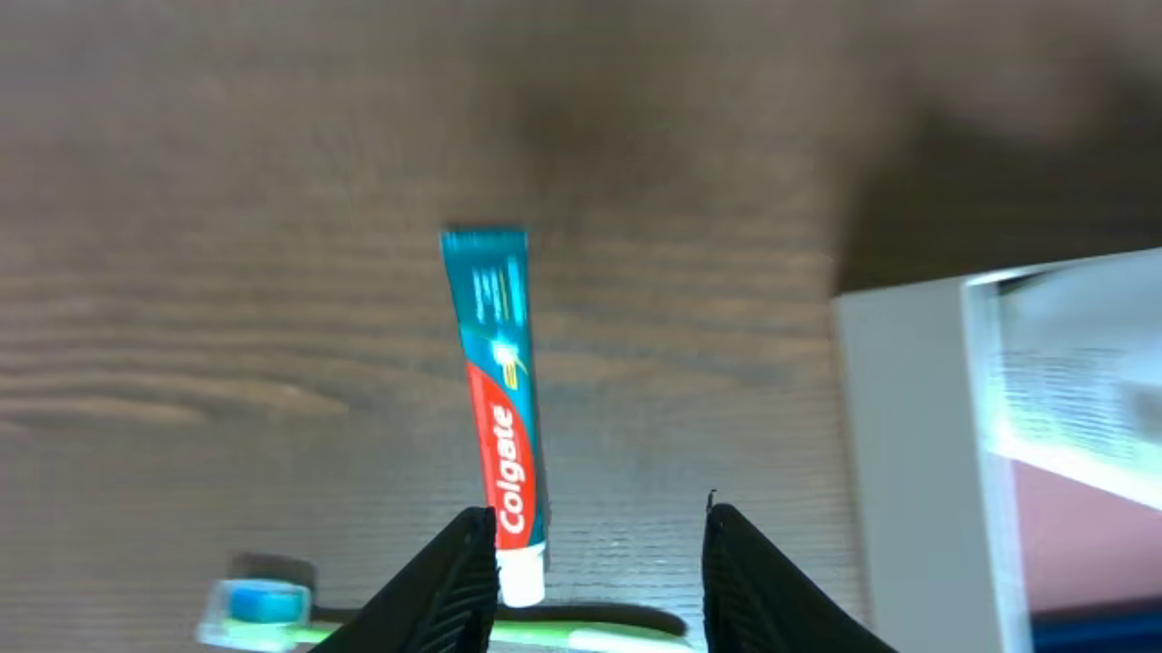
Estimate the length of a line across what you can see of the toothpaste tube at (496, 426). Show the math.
Actual size ~ 15.1 cm
Endpoints: (483, 230), (509, 605)
Size in the image = sqrt((509 - 483)**2 + (605 - 230)**2) = 376 px
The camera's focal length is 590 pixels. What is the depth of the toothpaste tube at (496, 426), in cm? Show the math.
Depth = focal length * actual size / size in the image = 590 * 15.1 / 376 = 23.7 cm
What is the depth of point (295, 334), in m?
0.24
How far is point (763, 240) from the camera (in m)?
0.24
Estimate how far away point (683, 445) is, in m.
0.24
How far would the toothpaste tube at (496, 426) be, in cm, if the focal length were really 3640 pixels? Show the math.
Depth = focal length * actual size / size in the image = 3640 * 15.1 / 376 = 146.2 cm
